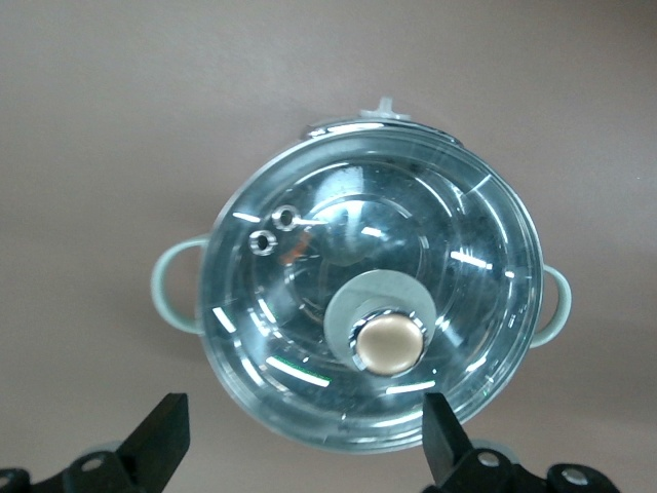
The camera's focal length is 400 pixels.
[request] Ignoring left-right and up-down, how far ahead of the fingers along the gripper's pointing direction is the pot near column 374, row 289 in centimetres?
[reply] Still 7.7 cm.
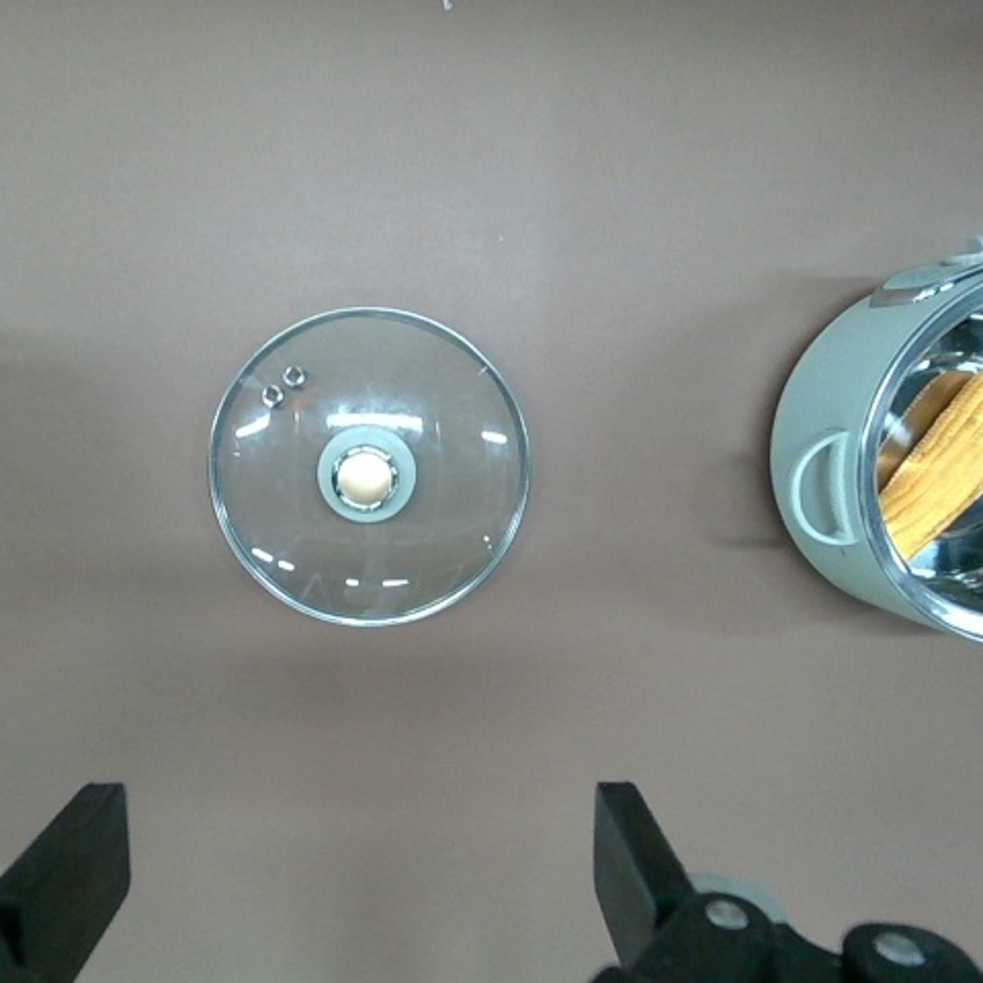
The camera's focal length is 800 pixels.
[request] Ignoring left-right and up-down, how far ahead of the fingers along the gripper's pointing direction is the lid near column 369, row 469 in centimetres?
[reply] Still 40.2 cm.
